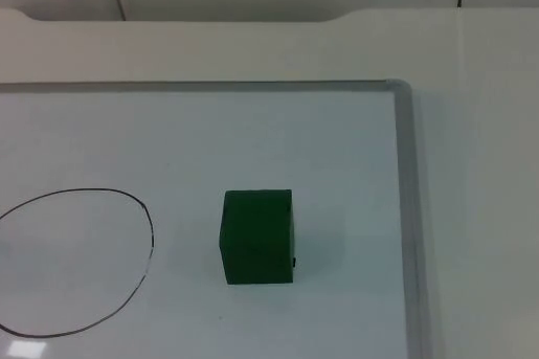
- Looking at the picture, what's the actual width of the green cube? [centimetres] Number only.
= 5.1
